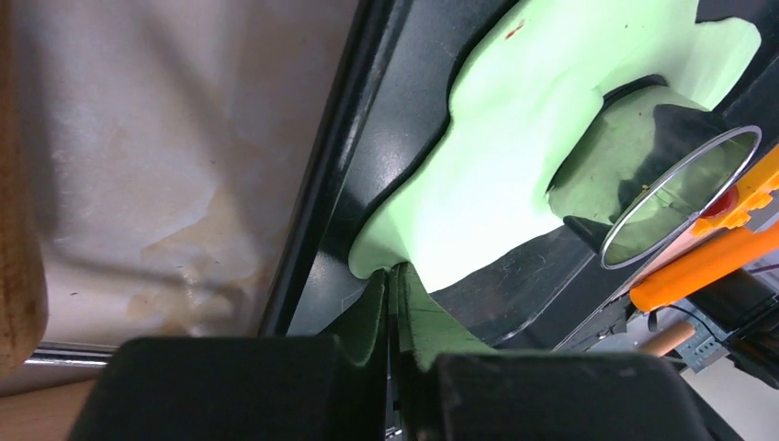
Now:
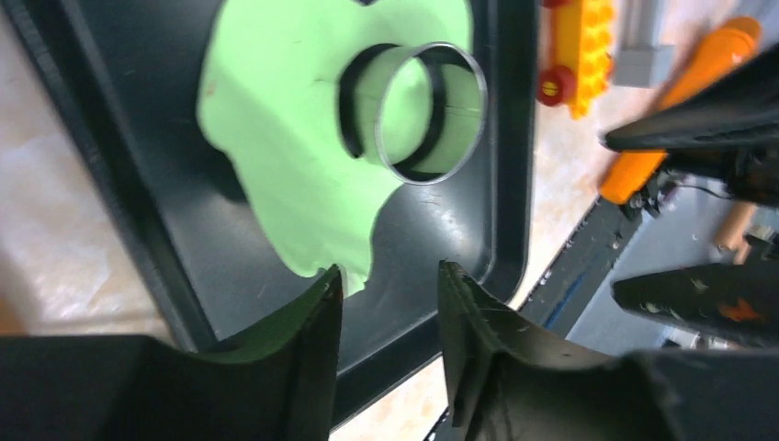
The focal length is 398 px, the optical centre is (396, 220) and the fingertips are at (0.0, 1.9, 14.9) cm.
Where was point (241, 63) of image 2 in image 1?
[560, 16]
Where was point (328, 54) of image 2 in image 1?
[627, 59]
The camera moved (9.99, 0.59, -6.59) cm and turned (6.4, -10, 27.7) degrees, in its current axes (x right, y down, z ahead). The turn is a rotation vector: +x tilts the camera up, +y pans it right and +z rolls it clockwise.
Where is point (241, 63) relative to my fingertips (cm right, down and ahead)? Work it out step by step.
Same point in image 1: (560, 16)
Lens distortion: small
Corrected for the turn = (560, 16) rotated by (-6.4, 10, -27.7) degrees = (524, -11)
Parallax in x = 524 − 241 = 283 px
Pixels from centre = 524 − 396 = 128 px
Depth = (focal length × move right − pixels from centre × move ahead) / parallax = (398 × 9.99 − 128 × (-6.59)) / 283 = (3976.02 − (-843.52)) / 283 = 4819.54 / 283 = 17.0 cm
Right of the camera = (x − centre x) × depth / focal length = (241 − 396) × 17.0 / 398 = -6.6 cm
Down from the camera = (y − centre y) × depth / focal length = (63 − 220) × 17.0 / 398 = -6.7 cm
From the fingertips = (right, down, depth) − fingertips = (-6.6, -6.7, 17.0) − (0.0, 1.9, 14.9) = (-6.6, -8.6, 2.1) cm
Between the fingers? no
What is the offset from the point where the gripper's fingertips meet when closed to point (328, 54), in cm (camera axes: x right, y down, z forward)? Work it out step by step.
Same point in image 1: (627, 59)
Lens distortion: small
Corrected for the turn = (627, 59) rotated by (-6.4, 10, -27.7) degrees = (610, -14)
Parallax in x = 610 − 328 = 282 px
Pixels from centre = 610 − 396 = 214 px
Depth = (focal length × move right − pixels from centre × move ahead) / parallax = (398 × 9.99 − 214 × (-6.59)) / 282 = (3976.02 − (-1410.26)) / 282 = 5386.28 / 282 = 19.1 cm
Right of the camera = (x − centre x) × depth / focal length = (328 − 396) × 19.1 / 398 = -3.3 cm
Down from the camera = (y − centre y) × depth / focal length = (54 − 220) × 19.1 / 398 = -8.0 cm
From the fingertips = (right, down, depth) − fingertips = (-3.3, -8.0, 19.1) − (0.0, 1.9, 14.9) = (-3.3, -9.9, 4.2) cm
Between the fingers? no
